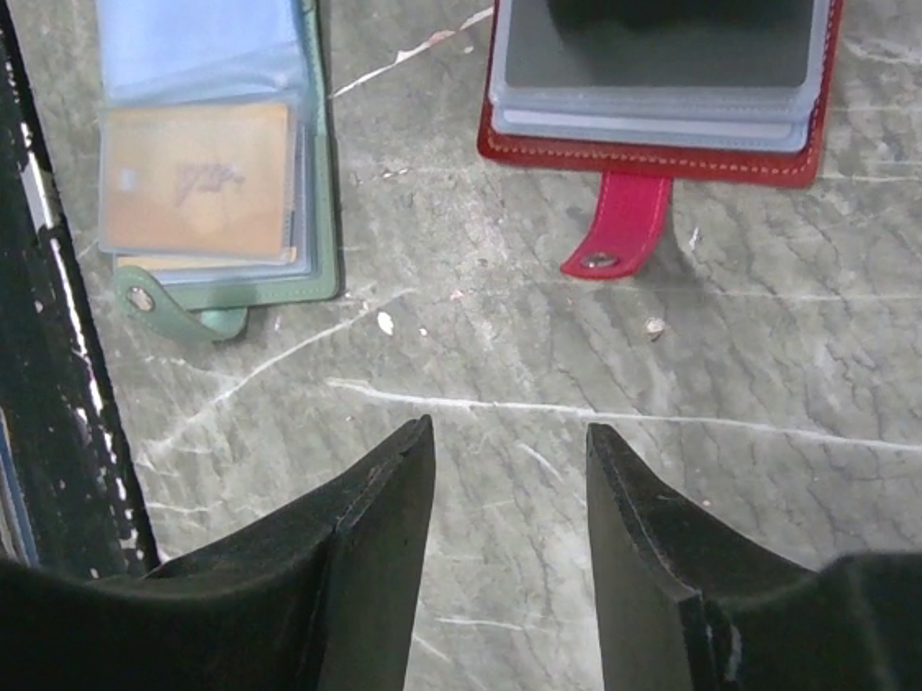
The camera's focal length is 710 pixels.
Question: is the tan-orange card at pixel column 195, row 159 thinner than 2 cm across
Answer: nope

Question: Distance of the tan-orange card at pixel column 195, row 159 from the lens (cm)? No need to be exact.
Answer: ~26 cm

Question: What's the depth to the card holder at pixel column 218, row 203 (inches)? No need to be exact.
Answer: ~10 in

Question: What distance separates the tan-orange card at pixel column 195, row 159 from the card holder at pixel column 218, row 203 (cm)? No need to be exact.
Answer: ~2 cm

